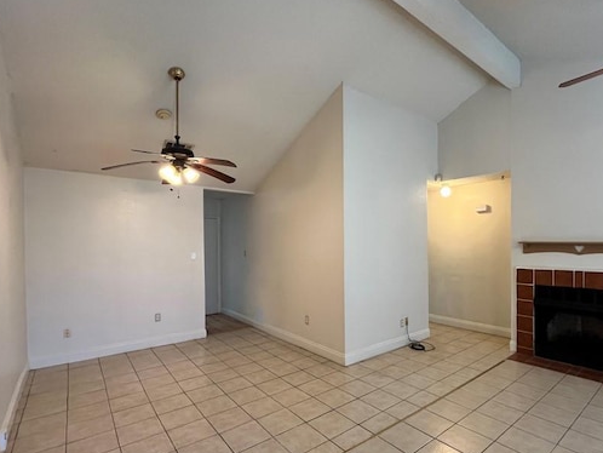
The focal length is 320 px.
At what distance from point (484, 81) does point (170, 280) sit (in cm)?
537

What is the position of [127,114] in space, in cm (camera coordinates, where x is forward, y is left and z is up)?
(376, 185, 119)

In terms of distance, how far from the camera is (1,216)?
2.92m

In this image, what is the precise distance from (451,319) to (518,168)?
2745 millimetres

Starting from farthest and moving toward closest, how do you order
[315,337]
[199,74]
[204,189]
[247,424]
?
[204,189], [315,337], [199,74], [247,424]

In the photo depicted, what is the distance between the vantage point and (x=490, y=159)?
4253mm

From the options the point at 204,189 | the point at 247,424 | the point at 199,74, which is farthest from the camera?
the point at 204,189

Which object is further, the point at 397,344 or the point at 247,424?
the point at 397,344

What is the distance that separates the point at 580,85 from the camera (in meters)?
3.48

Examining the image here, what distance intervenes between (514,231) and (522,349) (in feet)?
5.07

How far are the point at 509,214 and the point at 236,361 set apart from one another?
4.47m

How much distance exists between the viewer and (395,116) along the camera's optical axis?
4378 millimetres

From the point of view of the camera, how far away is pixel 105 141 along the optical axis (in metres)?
4.07

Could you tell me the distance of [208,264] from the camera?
695cm

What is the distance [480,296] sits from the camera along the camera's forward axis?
4931 millimetres

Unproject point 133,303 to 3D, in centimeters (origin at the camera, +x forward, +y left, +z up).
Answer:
(478, 237, -112)

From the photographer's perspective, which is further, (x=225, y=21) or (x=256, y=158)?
(x=256, y=158)

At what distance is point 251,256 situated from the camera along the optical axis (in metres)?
5.82

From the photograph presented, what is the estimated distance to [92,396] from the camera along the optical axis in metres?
3.30

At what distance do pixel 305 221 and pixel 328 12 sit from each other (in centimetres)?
235

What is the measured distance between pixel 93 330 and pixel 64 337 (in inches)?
11.9

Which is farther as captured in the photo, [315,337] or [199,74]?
[315,337]

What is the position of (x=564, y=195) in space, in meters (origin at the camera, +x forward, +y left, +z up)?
(3.57, -3.15, 0.36)
